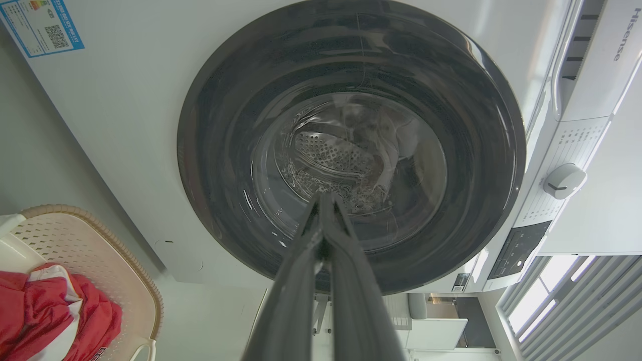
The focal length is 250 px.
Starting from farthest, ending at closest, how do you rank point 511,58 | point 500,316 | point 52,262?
point 500,316 > point 52,262 > point 511,58

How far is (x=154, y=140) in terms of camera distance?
393mm

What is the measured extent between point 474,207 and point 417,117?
0.162 metres

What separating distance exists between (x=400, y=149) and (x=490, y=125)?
124 millimetres

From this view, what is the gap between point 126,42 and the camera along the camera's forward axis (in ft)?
1.034

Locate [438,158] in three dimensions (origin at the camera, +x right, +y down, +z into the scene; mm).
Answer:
(170, -51, 355)

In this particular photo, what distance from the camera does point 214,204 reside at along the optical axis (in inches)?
16.23

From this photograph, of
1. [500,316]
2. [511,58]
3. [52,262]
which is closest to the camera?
[511,58]

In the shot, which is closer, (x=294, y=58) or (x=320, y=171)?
(x=294, y=58)

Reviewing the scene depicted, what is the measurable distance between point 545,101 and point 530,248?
305mm

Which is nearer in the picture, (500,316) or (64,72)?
(64,72)

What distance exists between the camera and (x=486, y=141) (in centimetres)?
30.7

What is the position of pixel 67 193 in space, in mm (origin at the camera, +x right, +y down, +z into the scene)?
(-454, 2, 411)

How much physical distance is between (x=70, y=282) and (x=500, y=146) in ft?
2.102

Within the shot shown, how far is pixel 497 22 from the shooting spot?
0.849 feet

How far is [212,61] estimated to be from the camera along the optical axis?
294 mm

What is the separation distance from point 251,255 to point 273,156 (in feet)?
0.659

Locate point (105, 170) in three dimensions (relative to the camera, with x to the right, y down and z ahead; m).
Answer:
(-0.412, -0.043, 0.446)

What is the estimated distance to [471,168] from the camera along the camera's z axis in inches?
13.19

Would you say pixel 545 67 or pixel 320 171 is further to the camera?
pixel 320 171

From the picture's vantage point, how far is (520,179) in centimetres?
31.4

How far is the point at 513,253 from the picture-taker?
1.539ft

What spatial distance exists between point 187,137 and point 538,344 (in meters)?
3.294
